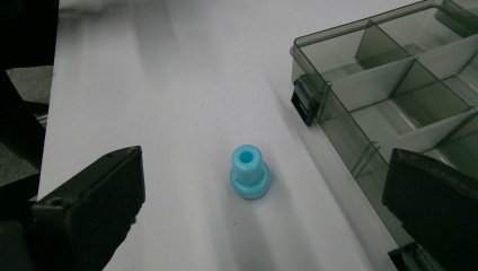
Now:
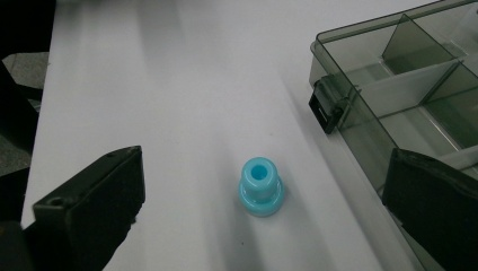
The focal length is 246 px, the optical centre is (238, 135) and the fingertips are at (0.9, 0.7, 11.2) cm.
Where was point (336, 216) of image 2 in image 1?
[317, 196]
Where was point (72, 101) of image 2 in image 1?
[77, 106]
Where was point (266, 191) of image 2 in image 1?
[253, 173]
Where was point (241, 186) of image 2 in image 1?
[232, 172]
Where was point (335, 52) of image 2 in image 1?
[311, 54]
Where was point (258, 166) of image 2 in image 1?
[245, 151]
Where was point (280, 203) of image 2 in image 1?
[267, 186]
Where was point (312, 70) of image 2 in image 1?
[293, 71]
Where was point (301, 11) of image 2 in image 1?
[283, 20]
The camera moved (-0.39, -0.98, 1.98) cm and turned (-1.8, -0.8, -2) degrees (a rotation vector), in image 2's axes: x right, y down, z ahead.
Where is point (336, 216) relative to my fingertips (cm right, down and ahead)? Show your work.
Same point in image 1: (317, 196)
Lens distortion: small
Without the rotation = (317, 196) rotated by (1.8, 0.8, 2) degrees = (318, 191)
Parallax in y = 191 - 216 = -25 px
Pixels from centre = 191 - 135 = 56 px
Depth = (focal length * move down - pixels from centre * move ahead) / parallax = (246 * (-0.98) - 56 * 1.98) / (-25) = (-241.08 - 110.88) / (-25) = -351.96 / (-25) = 14.1 cm
Right of the camera = (x - centre x) * depth / focal length = (336 - 238) * 14.1 / 246 = 5.6 cm
Down from the camera = (y - centre y) * depth / focal length = (216 - 135) * 14.1 / 246 = 4.6 cm
Offset = (right, down, depth) - fingertips = (5.6, 4.6, 14.1) - (0.9, 0.7, 11.2) = (4.7, 3.9, 2.9) cm
Would closing now pinch that exact spot? no
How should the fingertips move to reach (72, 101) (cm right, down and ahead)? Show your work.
Same point in image 1: (77, 106)
Lens distortion: small
Without the rotation = (77, 106) rotated by (1.8, 0.8, 2) degrees = (82, 93)
Parallax in x = 82 - 72 = 10 px
Pixels from centre = 82 - 238 = -156 px
Depth = (focal length * move right - pixels from centre * move ahead) / parallax = (246 * (-0.39) - (-156) * 1.98) / 10 = (-95.94 - (-308.88)) / 10 = 212.94 / 10 = 21.3 cm
Right of the camera = (x - centre x) * depth / focal length = (72 - 238) * 21.3 / 246 = -14.4 cm
Down from the camera = (y - centre y) * depth / focal length = (101 - 135) * 21.3 / 246 = -2.9 cm
Offset = (right, down, depth) - fingertips = (-14.4, -2.9, 21.3) - (0.9, 0.7, 11.2) = (-15.3, -3.6, 10.1) cm
Would closing now pinch that exact spot? no
